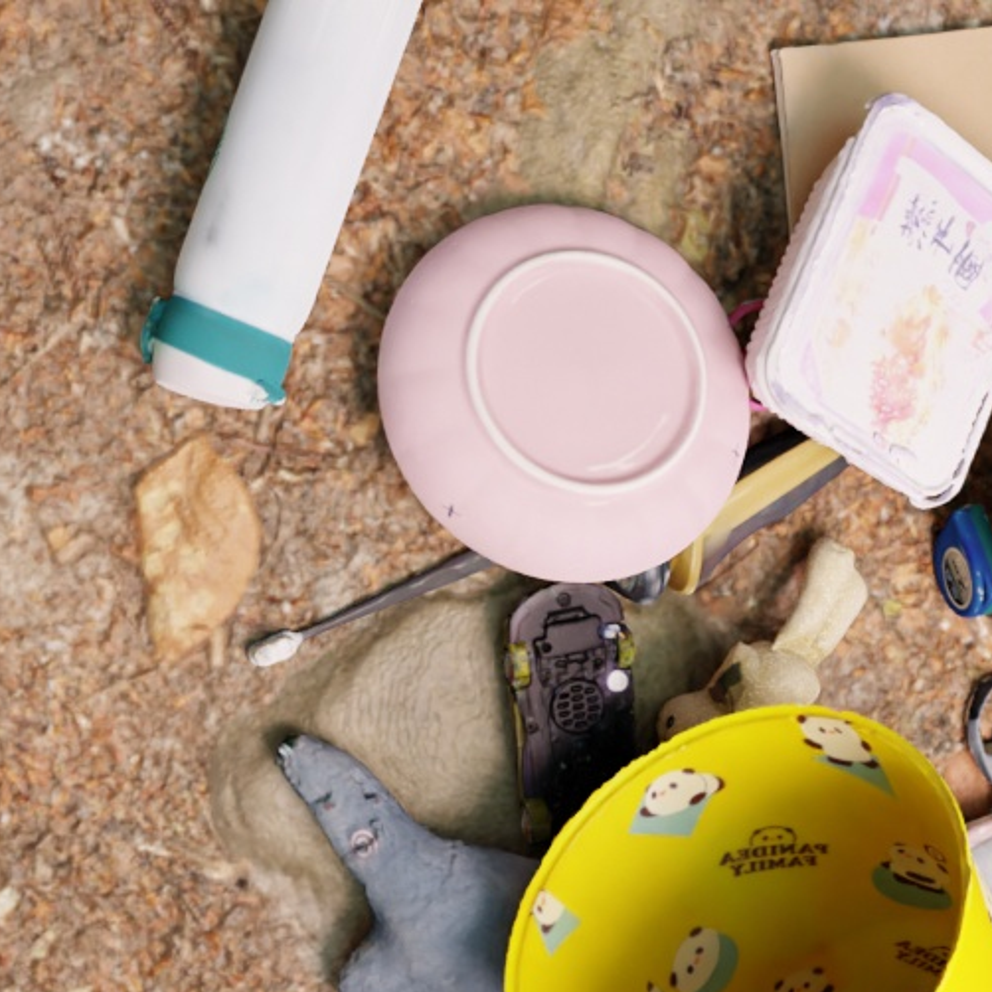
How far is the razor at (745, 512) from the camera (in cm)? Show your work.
Edges: (625, 598), (818, 443)
Physical span across the line of sight ≈ 12.9 cm
Span in pixels = sqrt((818 - 625)^2 + (598 - 443)^2) = 248 px
Focal length ≈ 1810 px
Depth = focal length * physical span / span in pixels = 1810 * 12.9 / 248 = 94.1 cm
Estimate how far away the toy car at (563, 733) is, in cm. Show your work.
Edges: (529, 595), (553, 836)
Physical span across the line of sight ≈ 12.7 cm
Span in pixels = sqrt((553 - 529)^2 + (836 - 595)^2) = 242 px
Depth = focal length * physical span / span in pixels = 1810 * 12.7 / 242 = 95.0 cm
